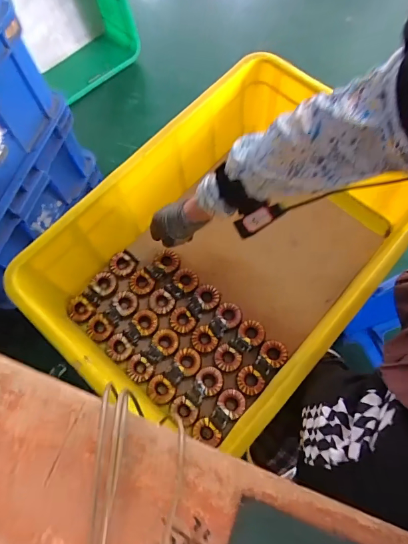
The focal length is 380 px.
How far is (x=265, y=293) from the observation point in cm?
73.3

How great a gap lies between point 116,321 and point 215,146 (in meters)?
0.411

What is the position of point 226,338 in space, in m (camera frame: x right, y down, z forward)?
(0.040, 0.118, 0.676)

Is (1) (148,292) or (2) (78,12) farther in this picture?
(2) (78,12)

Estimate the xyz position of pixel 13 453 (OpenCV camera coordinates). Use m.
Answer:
(-0.114, 0.109, 0.233)

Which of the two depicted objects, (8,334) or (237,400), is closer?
(237,400)

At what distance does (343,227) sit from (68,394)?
1.888 ft

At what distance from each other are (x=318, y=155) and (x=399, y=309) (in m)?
0.186

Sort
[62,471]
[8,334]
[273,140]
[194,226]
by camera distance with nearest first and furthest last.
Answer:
[62,471] < [273,140] < [194,226] < [8,334]

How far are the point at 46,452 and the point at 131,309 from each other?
0.466 metres

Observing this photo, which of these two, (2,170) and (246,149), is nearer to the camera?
(246,149)

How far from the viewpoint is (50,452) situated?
233 mm

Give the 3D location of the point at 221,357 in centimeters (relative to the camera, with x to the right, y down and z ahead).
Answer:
(3.0, 14.7, 66.1)

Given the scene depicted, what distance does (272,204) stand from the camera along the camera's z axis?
48.9 centimetres

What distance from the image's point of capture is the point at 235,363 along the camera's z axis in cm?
65.5

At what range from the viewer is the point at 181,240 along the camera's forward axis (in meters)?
0.575

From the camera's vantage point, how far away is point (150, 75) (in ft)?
4.442

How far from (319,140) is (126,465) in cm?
33.3

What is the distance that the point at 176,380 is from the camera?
2.137 ft

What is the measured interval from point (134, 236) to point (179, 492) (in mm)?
573

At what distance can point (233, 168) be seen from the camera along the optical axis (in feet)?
1.515

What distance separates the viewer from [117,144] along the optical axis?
1166 millimetres

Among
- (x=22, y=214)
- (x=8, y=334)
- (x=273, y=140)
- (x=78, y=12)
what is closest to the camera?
(x=273, y=140)
